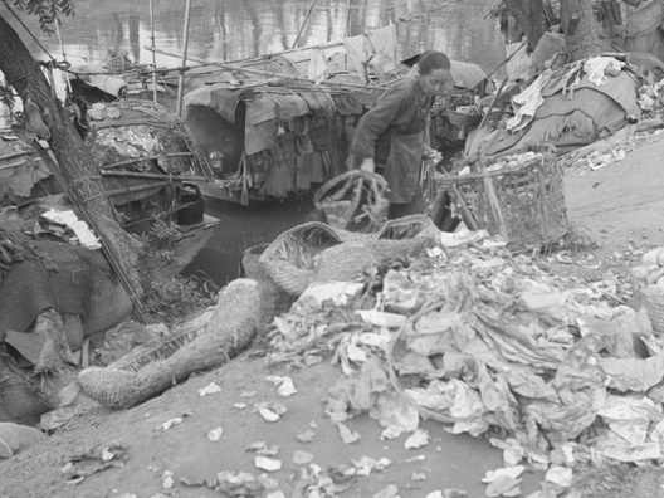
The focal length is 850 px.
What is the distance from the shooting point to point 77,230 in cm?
711

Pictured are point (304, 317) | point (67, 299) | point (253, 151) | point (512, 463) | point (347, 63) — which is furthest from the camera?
point (347, 63)

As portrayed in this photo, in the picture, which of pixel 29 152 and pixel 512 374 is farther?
pixel 29 152

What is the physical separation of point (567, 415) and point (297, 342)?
1252mm

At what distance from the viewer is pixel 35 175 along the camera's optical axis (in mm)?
7481

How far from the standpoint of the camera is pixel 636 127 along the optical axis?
9344 millimetres

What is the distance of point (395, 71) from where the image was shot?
13144 millimetres

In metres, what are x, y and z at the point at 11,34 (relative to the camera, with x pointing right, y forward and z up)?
(-2.60, 6.87, 1.74)

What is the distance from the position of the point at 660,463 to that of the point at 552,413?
1.46 feet

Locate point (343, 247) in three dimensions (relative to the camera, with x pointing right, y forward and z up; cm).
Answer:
(6, 430, 1)

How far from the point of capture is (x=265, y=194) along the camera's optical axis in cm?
1150

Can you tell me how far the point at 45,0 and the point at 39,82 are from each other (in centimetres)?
83

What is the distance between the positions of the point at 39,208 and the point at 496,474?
5.29m

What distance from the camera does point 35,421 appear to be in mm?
5959

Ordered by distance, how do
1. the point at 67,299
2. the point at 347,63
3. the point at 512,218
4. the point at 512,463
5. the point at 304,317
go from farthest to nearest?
the point at 347,63 > the point at 67,299 > the point at 512,218 > the point at 304,317 > the point at 512,463

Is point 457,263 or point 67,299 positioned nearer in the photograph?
point 457,263

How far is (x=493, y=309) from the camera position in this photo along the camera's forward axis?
143 inches

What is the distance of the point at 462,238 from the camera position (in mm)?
4524

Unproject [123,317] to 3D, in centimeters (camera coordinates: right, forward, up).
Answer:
(-178, 725, -59)

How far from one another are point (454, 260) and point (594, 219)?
93.9 inches

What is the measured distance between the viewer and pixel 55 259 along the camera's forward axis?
21.7 feet

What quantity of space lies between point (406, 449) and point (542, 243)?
228 cm

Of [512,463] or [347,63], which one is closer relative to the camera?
[512,463]
